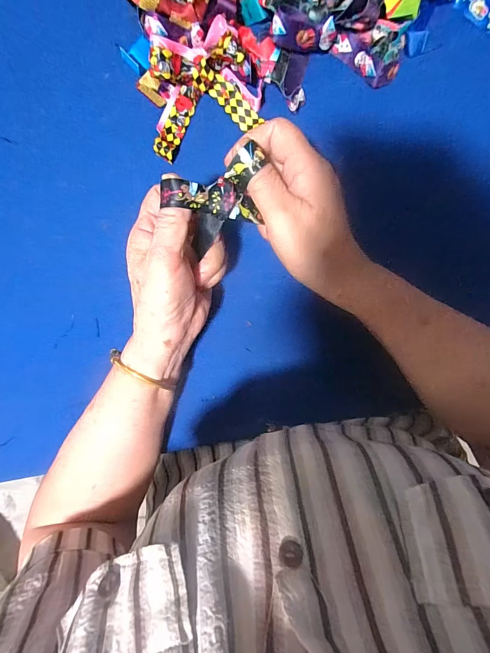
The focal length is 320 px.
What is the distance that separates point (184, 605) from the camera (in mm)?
149

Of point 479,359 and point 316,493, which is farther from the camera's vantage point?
point 479,359

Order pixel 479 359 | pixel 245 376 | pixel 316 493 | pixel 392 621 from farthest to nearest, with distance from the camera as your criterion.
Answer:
pixel 245 376, pixel 479 359, pixel 316 493, pixel 392 621

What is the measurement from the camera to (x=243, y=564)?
0.551 feet

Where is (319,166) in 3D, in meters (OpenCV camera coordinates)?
(0.051, -0.109, 0.221)

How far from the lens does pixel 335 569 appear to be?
164 millimetres

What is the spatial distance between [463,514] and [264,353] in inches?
8.13

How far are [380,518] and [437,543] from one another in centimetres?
2.6

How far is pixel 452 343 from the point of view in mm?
244

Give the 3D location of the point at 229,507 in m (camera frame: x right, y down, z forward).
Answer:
(-0.009, 0.102, 0.183)

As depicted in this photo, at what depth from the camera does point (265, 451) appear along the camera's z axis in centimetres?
21.3

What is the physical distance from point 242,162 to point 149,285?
11.0cm

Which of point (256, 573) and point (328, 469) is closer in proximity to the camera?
point (256, 573)

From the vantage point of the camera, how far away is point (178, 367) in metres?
0.295

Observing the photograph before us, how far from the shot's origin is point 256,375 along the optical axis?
336mm

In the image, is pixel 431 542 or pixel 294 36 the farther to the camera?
pixel 294 36

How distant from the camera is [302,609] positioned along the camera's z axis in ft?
0.493

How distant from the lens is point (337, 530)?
0.576 ft

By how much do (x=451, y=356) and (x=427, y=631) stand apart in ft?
0.564

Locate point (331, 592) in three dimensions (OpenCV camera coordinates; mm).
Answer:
(42, 130, 158)

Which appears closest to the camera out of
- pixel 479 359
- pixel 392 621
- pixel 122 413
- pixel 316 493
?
pixel 392 621

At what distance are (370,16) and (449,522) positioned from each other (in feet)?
1.203

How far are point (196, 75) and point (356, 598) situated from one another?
39.8 cm
